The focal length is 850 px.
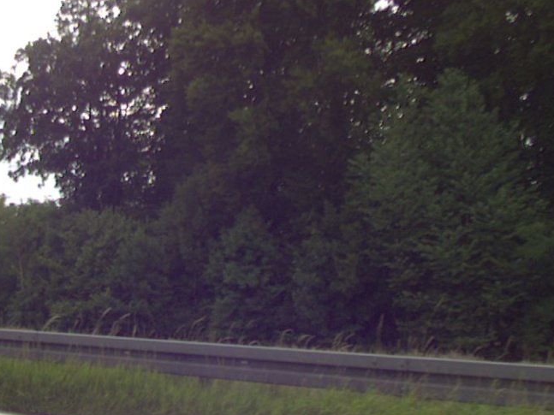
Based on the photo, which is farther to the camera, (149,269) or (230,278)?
(149,269)

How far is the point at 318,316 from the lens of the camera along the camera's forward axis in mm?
45137

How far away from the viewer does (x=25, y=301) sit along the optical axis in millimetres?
53343

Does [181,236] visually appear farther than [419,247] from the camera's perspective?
Yes

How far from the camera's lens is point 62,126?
69.7 metres

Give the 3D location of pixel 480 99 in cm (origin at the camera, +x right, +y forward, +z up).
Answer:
(1011, 4763, 533)

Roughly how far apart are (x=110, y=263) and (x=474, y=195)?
21.6 meters

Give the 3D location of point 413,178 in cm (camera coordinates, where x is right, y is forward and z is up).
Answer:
(614, 4268, 131)

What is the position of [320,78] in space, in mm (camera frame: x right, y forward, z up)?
(2163, 48493, 6805)

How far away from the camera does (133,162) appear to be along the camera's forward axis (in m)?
65.4

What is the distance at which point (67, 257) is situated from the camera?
5541cm

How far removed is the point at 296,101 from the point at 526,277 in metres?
14.1

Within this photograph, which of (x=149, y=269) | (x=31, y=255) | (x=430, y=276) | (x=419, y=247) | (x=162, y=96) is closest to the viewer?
(x=419, y=247)

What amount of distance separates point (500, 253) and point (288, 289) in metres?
10.9

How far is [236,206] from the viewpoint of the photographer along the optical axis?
4989 cm

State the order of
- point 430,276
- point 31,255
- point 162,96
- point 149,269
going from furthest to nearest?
1. point 162,96
2. point 31,255
3. point 149,269
4. point 430,276

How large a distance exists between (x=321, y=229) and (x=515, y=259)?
9.63 metres

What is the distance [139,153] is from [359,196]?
3551cm

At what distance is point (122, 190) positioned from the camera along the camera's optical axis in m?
64.9

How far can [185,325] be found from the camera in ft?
165

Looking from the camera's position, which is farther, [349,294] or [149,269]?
[149,269]

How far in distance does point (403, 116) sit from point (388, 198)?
17.7 feet

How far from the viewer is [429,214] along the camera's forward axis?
4212 cm
